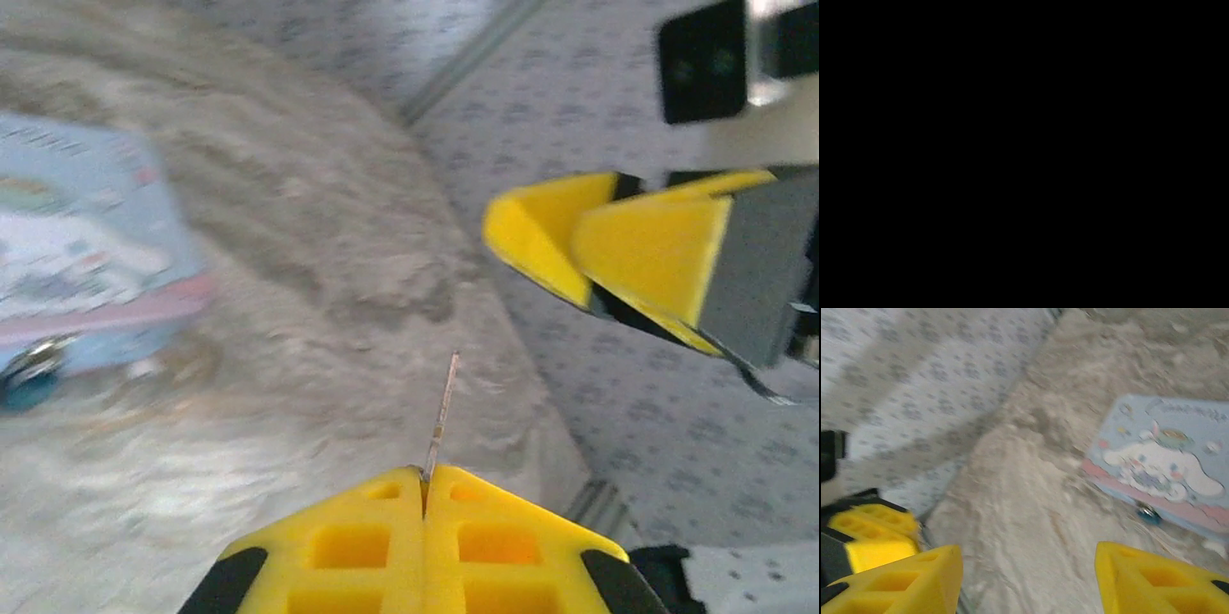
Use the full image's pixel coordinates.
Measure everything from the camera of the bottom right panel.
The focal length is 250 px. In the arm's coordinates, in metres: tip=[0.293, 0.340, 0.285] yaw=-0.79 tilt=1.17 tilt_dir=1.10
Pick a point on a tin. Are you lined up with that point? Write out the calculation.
Tin: at (1165, 461)
Going straight down, the gripper lands at: (1175, 607)
Gap right in the image ≈ 0.047 m, after correcting for the viewing angle (in raw pixels, the point is left of the landing spot)
Gap up in the image ≈ 0.127 m
Image right, in the arm's axes = (cos(yaw), sin(yaw)) = (cos(-0.79), sin(-0.79)) = (0.704, -0.710)
Image up, in the arm's axes = (-sin(yaw), cos(yaw)) = (0.710, 0.704)
Move = gap right * image right + gap up * image up = 0.047 * (0.704, -0.710) + 0.127 * (0.710, 0.704) = (0.123, 0.056) m
Target = tip + move = (0.293, 0.340) + (0.123, 0.056) = (0.416, 0.396) m
Length of the move = sqrt(0.123^2 + 0.056^2) = 0.135 m
Lined up (within 0.02 m)? 0.135 >= 0.02, so no
